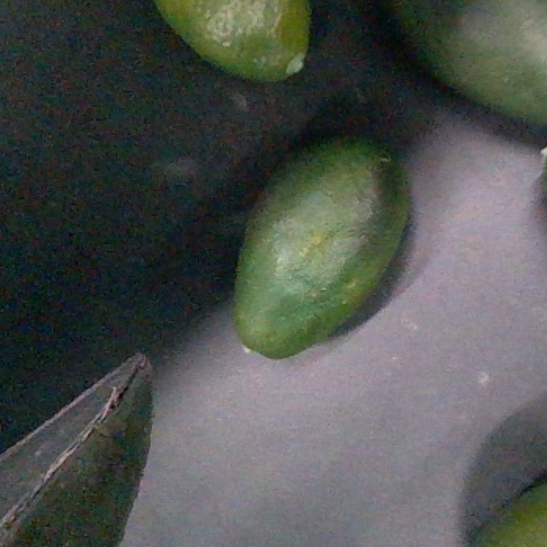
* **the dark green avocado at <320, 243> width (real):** 5.7 cm
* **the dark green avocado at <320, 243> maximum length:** 9.2 cm
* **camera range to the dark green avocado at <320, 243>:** 22.5 cm
